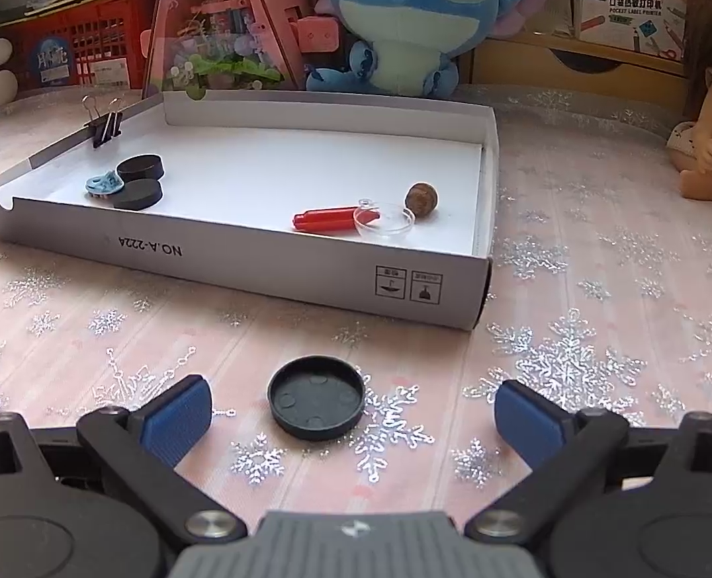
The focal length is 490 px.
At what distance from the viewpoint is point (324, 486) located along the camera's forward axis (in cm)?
14.6

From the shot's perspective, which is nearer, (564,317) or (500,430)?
(500,430)

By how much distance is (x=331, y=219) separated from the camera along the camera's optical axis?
259 mm

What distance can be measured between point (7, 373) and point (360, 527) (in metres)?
0.190

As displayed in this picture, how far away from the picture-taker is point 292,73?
1.367 ft

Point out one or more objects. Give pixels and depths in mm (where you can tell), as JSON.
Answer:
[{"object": "binder clip", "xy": [103, 121], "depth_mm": 347}, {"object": "walnut", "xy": [420, 200], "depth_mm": 275}, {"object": "blue clip", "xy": [103, 185], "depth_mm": 294}, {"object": "white box", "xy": [230, 253], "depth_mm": 210}, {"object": "black cap", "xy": [316, 397], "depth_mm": 171}, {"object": "clear dish", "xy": [382, 219]}]

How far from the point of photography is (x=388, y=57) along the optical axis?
1.272ft

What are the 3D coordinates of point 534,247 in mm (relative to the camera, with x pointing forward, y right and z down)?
(256, 98, -22)

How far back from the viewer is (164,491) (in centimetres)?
6.4

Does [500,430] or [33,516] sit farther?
[500,430]

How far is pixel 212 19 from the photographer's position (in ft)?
1.366

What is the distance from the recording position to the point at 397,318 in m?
0.209

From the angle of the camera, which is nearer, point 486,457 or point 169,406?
point 169,406

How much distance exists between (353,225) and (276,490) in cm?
15.4

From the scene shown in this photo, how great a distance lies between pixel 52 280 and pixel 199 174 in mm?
138

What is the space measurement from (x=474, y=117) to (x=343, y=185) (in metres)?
0.134

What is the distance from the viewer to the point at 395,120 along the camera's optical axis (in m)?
0.384

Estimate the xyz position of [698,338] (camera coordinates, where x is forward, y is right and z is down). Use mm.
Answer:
(194, 163, 26)
